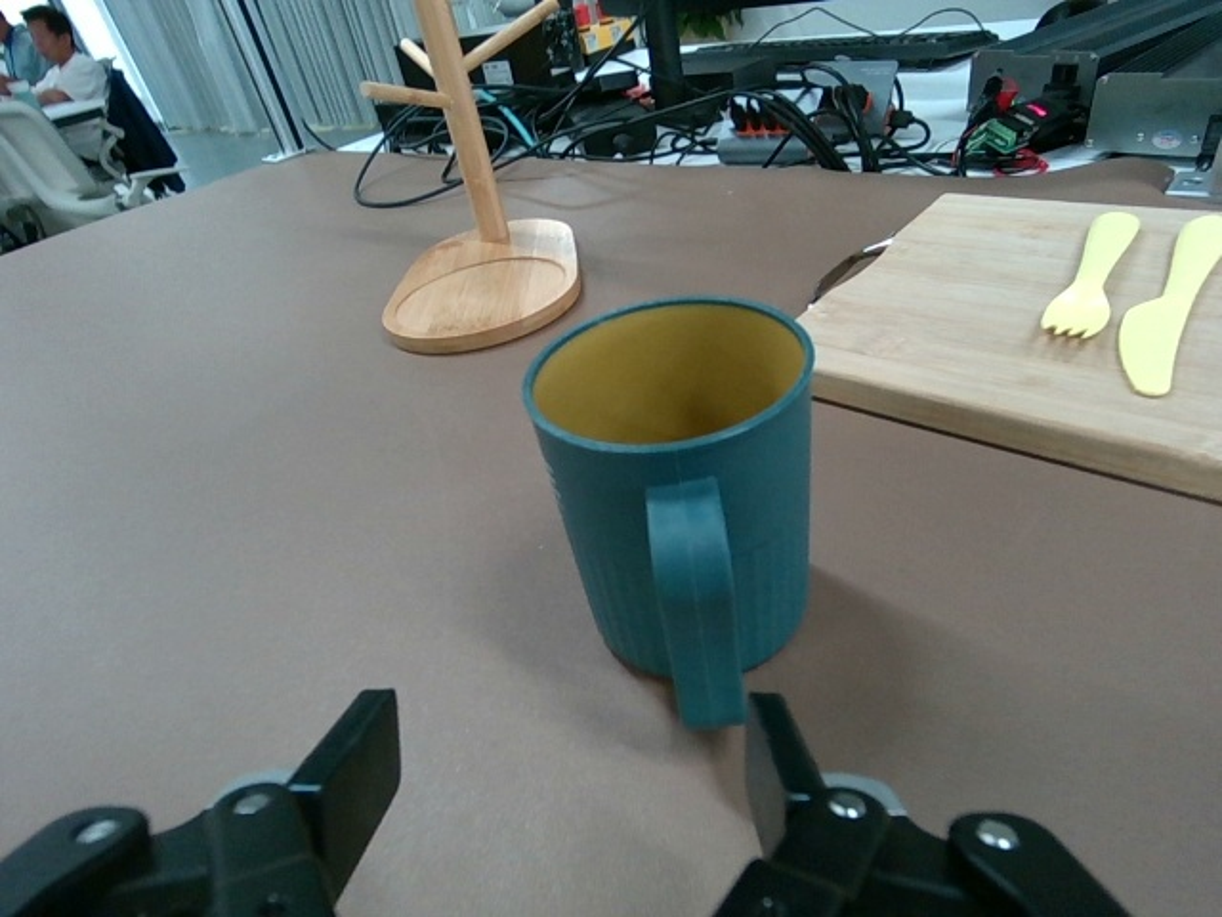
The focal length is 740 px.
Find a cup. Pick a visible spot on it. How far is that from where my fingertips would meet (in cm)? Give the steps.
Where the fingertips would meet: at (570, 746), depth: about 16.4 cm
Cup: at (669, 409), depth: about 26.1 cm
Forward = object depth - fingertip depth = 26.1 - 16.4 = 9.7 cm
Right of the fingertips: about 2.9 cm
Down from the fingertips: about -8.2 cm
Total distance = sqrt(forward^2 + right^2 + down^2) = sqrt(9.7^2 + 2.9^2 + (-8.2)^2) = 13.0 cm
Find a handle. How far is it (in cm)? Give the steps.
Position in the image: (690, 545)
Edge pixels: (660, 609), (734, 599)
Size in the image = sqrt((734 - 660)^2 + (609 - 599)^2) = 75 px
Actual size: about 1.8 cm
Distance from the camera = focal length * actual size / size in the image = 740 * 1.8 / 75 = 17.8 cm
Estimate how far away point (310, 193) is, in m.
0.90
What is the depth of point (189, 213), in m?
0.93
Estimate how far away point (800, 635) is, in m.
0.25
